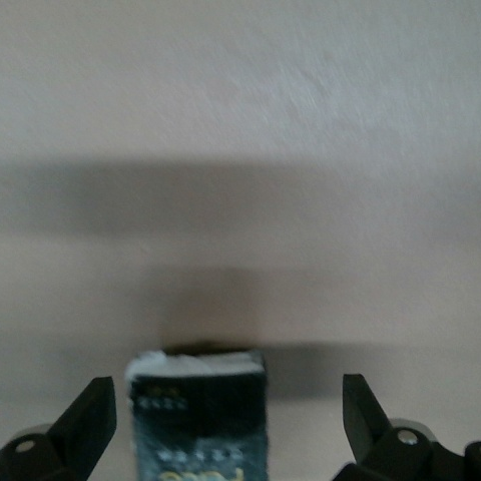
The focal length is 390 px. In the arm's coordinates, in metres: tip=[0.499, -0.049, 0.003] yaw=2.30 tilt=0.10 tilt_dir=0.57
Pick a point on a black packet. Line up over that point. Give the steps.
Black packet: pixel (197, 406)
Where the gripper would land: (229, 383)
Gap right in the image ≈ -0.009 m
Gap up in the image ≈ 0.004 m
Image right, in the arm's axes = (cos(yaw), sin(yaw)) = (cos(2.30), sin(2.30)) = (-0.666, 0.746)
Image up, in the arm's axes = (-sin(yaw), cos(yaw)) = (-0.746, -0.666)
Move = gap right * image right + gap up * image up = -0.009 * (-0.666, 0.746) + 0.004 * (-0.746, -0.666) = (0.003, -0.009) m
Goal = tip + move = (0.499, -0.049) + (0.003, -0.009) = (0.502, -0.058) m
Distance to move = sqrt(0.003^2 + (-0.009)^2) = 0.009 m
Lined up before the move (within 0.02 m)? 0.009 < 0.02, so yes
